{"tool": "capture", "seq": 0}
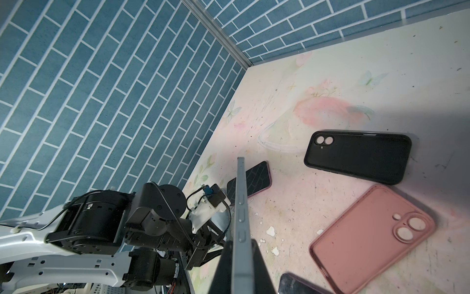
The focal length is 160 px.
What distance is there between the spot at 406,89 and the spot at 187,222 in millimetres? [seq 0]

431

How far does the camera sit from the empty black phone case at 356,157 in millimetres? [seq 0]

284

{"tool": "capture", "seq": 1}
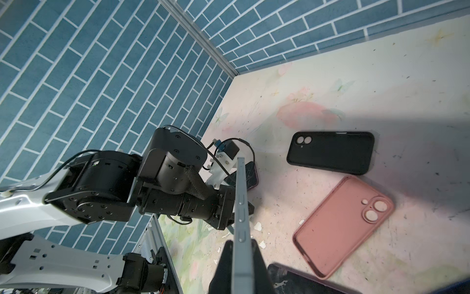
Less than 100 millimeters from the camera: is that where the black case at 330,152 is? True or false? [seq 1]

False.

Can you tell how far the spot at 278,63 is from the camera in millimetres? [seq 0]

592

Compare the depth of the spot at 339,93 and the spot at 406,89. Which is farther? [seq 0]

spot at 339,93

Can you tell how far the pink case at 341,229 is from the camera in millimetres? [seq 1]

261

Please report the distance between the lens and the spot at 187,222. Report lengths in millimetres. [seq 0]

295

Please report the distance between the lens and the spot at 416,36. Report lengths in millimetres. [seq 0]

299

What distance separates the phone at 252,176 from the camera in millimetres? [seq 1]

429

